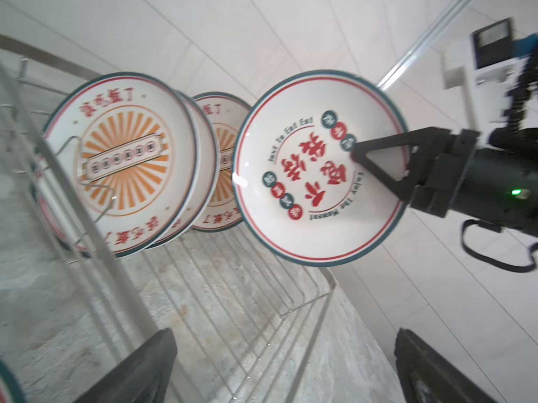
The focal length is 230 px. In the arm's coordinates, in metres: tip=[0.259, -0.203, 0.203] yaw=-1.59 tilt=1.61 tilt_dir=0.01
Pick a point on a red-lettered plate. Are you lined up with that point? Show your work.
Red-lettered plate: at (317, 208)
Going straight down, the gripper lands: below the image
Gap right in the image ≈ 0.047 m
Gap up in the image ≈ 0.183 m
Image right, in the arm's axes = (cos(yaw), sin(yaw)) = (cos(-1.59), sin(-1.59)) = (-0.019, -1.000)
Image up, in the arm's axes = (-sin(yaw), cos(yaw)) = (1.000, -0.019)
Move = gap right × image right + gap up × image up = 0.047 × (-0.019, -1.000) + 0.183 × (1.000, -0.019) = (0.182, -0.050) m
New position = tip + move = (0.259, -0.203) + (0.182, -0.050) = (0.441, -0.253) m
Distance to move = √(0.182² + (-0.050)²) = 0.189 m
Lined up (within 0.02 m)? 0.189 ≥ 0.02, so no
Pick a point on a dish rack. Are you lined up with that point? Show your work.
Dish rack: at (240, 303)
Going straight down, the gripper lands: below the image
Gap right in the image ≈ 0.082 m
Gap up in the image ≈ 0.219 m
Image right, in the arm's axes = (cos(yaw), sin(yaw)) = (cos(-1.59), sin(-1.59)) = (-0.019, -1.000)
Image up, in the arm's axes = (-sin(yaw), cos(yaw)) = (1.000, -0.019)
Move = gap right × image right + gap up × image up = 0.082 × (-0.019, -1.000) + 0.219 × (1.000, -0.019) = (0.217, -0.086) m
New position = tip + move = (0.259, -0.203) + (0.217, -0.086) = (0.476, -0.289) m
Distance to move = √(0.217² + (-0.086)²) = 0.233 m
Lined up (within 0.02 m)? 0.233 ≥ 0.02, so no
